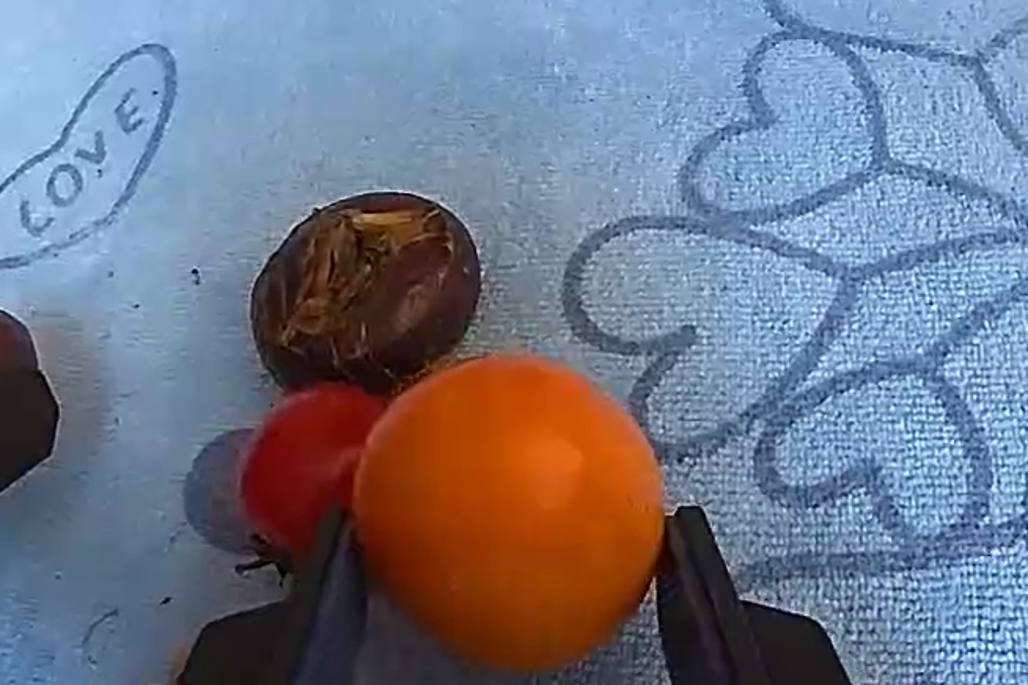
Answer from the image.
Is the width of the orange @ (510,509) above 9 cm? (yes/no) No
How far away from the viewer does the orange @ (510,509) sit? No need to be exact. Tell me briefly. 10 cm or so.
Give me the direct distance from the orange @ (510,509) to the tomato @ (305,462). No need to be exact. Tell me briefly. Looks like 5 cm.
